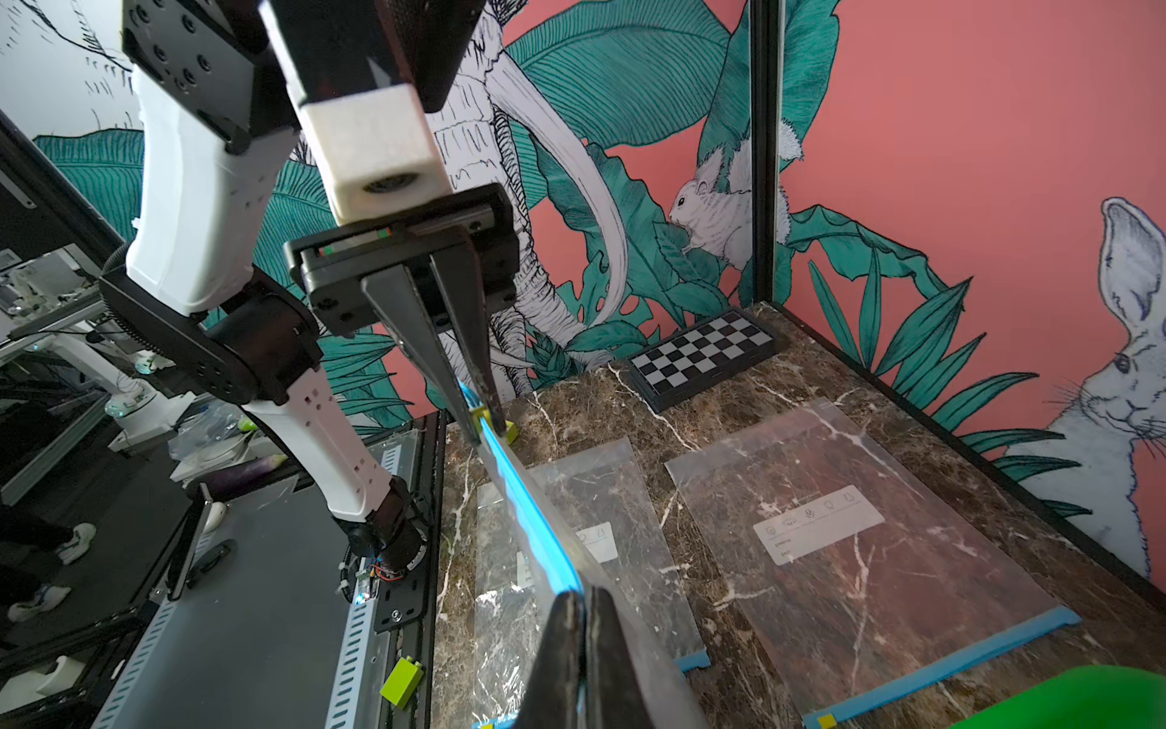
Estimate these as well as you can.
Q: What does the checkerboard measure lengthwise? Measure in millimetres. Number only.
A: 247
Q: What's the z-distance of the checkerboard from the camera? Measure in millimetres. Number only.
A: 727
